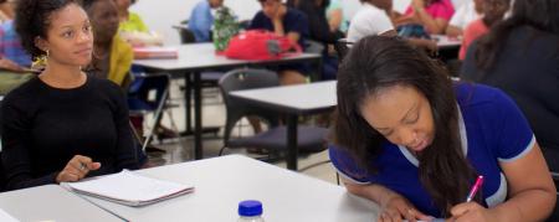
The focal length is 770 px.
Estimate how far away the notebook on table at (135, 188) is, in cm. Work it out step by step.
Endpoints: (61, 184), (193, 190)
Physical size ≈ 32.1 cm
Size in pixels = sqrt((193 - 61)^2 + (190 - 184)^2) = 132 px
Distance = focal length * physical size / size in pixels = 770 * 32.1 / 132 = 187.2 cm
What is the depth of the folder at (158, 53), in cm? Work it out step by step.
Endpoints: (134, 53), (178, 52)
Physical size ≈ 28.5 cm
Size in pixels = sqrt((178 - 134)^2 + (53 - 52)^2) = 44 px
Distance = focal length * physical size / size in pixels = 770 * 28.5 / 44 = 498.8 cm
